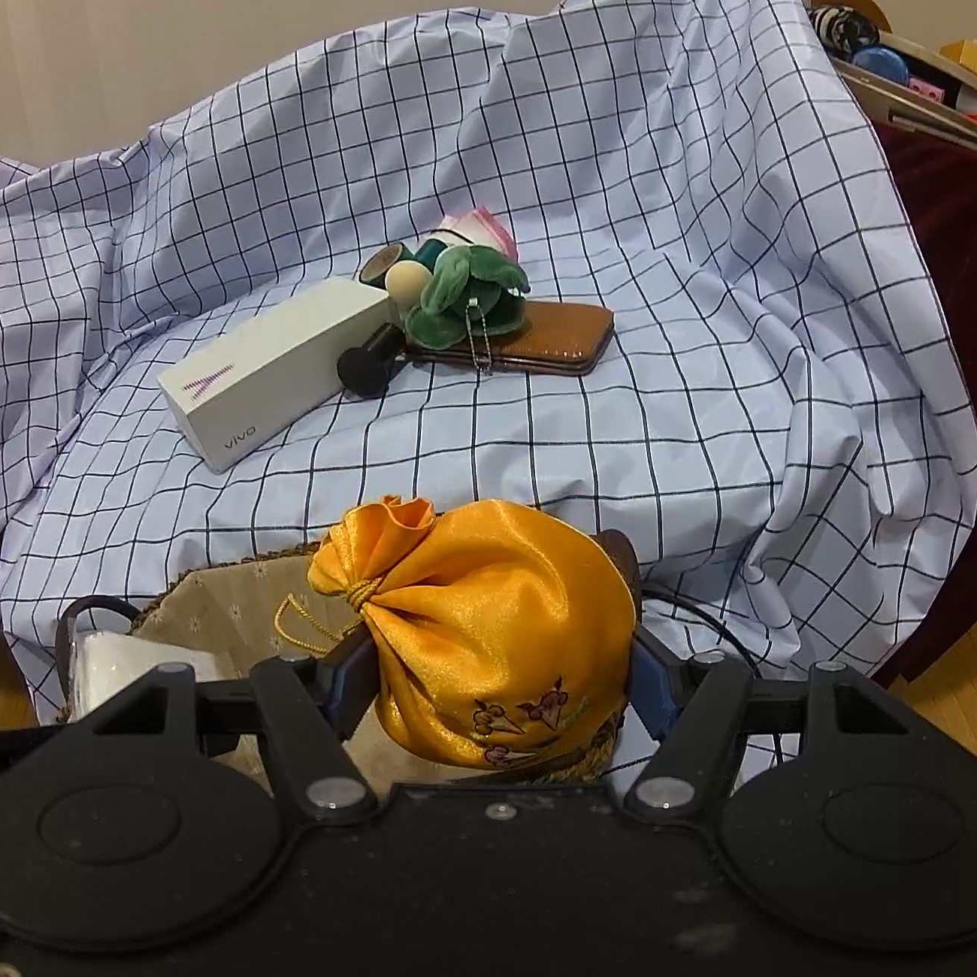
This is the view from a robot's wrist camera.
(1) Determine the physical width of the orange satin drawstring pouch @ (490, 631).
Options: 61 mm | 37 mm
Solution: 61 mm
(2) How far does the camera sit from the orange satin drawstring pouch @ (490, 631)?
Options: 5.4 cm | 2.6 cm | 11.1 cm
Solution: 11.1 cm
